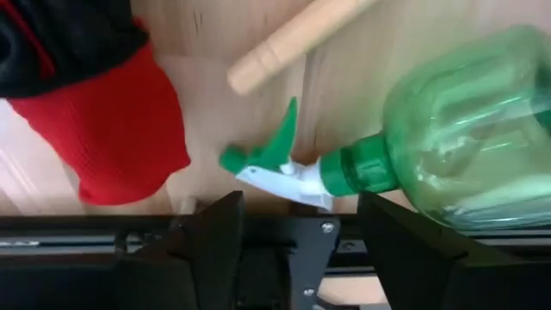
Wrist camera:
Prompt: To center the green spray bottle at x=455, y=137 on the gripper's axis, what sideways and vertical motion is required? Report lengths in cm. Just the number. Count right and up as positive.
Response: 6.5, 2.4

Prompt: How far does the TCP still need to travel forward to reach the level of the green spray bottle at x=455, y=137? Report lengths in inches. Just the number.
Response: 0.6

